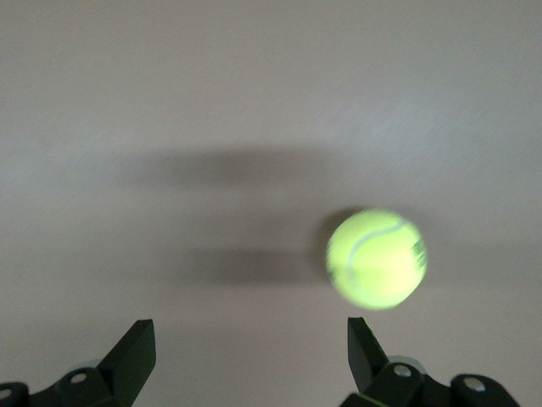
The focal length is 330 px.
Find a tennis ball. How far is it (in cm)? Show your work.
Position in the image: (375, 256)
Edge pixels: (338, 228), (414, 289)
Apparent size = √((414 - 338)² + (289 - 228)²) = 97 px
Actual size ≈ 6.7 cm
Depth = focal length × actual size / apparent size = 330 × 6.7 / 97 = 22.8 cm
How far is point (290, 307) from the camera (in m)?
0.29
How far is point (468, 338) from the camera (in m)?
0.28
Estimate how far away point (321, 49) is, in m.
0.25
